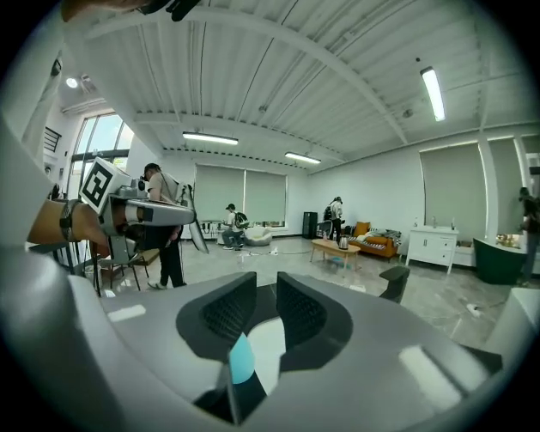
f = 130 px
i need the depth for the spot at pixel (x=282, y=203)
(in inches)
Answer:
201.9 in
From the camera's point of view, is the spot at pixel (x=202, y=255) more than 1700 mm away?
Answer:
Yes
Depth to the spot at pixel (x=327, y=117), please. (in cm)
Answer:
202.8 cm
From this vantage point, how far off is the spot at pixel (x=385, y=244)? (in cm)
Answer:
222.7 cm
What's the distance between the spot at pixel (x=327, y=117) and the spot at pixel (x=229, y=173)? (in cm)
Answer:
347.8 cm
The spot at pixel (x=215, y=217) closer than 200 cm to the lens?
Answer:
No
